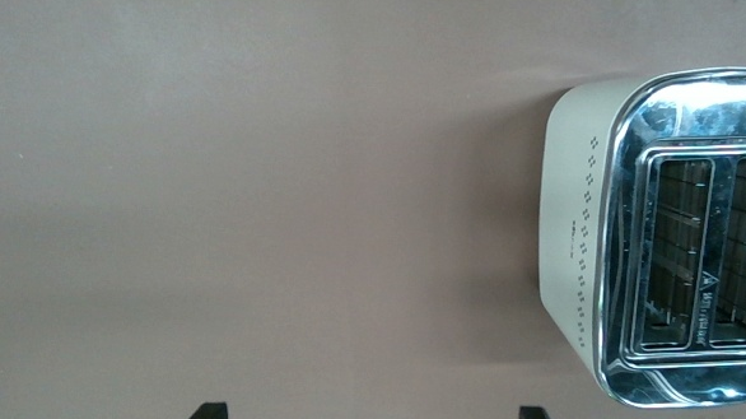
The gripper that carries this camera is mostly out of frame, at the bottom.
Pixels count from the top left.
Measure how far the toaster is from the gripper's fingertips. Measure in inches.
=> 12
